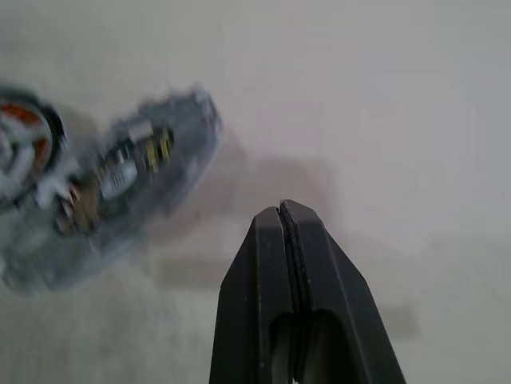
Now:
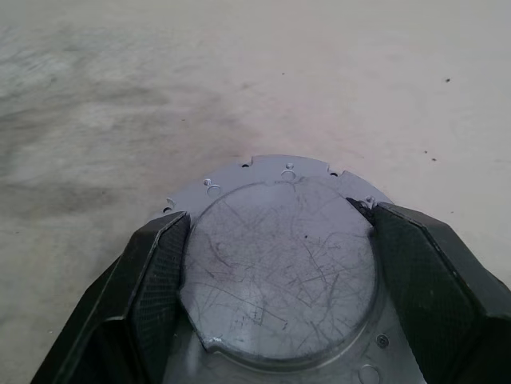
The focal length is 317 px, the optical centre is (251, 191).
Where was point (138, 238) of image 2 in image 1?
on the gripper
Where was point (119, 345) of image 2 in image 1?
on the gripper
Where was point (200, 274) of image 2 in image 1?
out of view
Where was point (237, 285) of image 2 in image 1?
out of view
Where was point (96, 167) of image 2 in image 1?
out of view
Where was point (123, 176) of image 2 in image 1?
out of view
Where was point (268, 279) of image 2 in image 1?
out of view
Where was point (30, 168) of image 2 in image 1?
out of view
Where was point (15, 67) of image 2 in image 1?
out of view
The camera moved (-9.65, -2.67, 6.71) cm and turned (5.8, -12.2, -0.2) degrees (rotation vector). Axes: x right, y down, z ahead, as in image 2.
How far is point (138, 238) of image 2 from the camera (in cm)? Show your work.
In image 1: it moves with the camera, so can't triangulate
Depth ≈ 7.8 cm
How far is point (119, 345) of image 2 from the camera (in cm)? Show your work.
In image 1: it moves with the camera, so can't triangulate
Depth ≈ 5.9 cm
